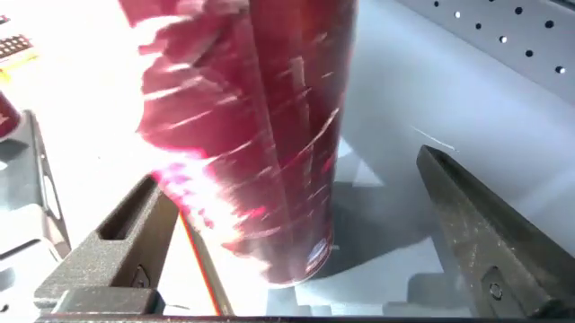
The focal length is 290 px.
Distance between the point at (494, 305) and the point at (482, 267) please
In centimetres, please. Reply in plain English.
About 1.0 centimeters apart.
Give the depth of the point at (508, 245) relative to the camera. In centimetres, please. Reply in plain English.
Looks like 7.3 centimeters.
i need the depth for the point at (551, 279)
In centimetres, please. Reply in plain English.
6.4 centimeters or so.
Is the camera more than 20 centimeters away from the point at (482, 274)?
no
